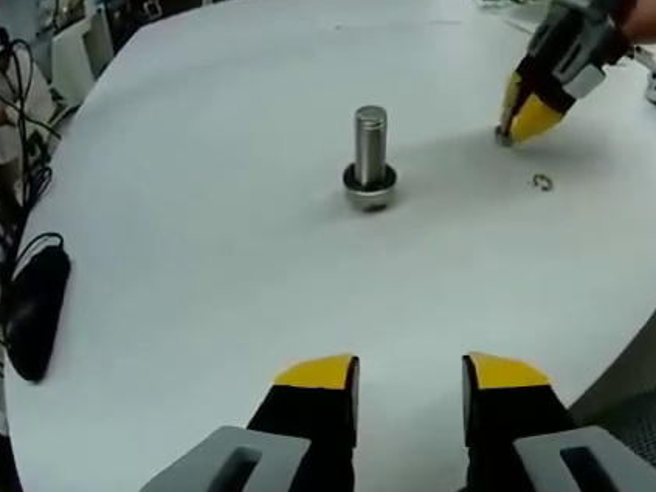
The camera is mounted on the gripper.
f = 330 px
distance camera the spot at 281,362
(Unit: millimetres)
166 millimetres

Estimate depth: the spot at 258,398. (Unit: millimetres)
156 millimetres

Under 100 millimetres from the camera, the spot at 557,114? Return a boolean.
false

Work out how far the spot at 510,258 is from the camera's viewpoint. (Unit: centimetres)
19 centimetres

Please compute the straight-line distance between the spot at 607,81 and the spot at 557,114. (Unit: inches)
15 inches

